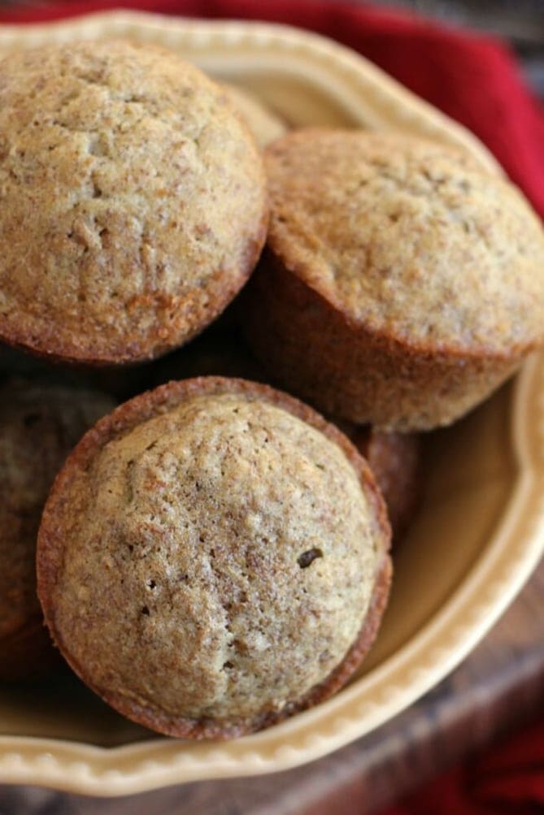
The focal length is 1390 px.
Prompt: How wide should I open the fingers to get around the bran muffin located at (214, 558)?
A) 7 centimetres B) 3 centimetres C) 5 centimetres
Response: A) 7 centimetres

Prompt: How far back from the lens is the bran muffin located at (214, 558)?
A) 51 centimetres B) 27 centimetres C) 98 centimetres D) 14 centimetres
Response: B) 27 centimetres

